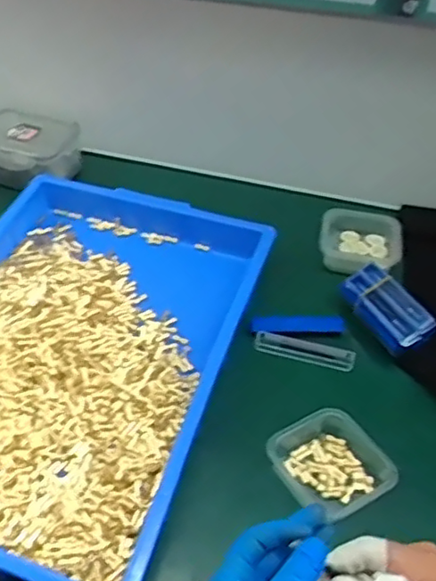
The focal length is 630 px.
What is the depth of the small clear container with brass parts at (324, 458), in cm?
51.9
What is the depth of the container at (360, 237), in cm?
69.5
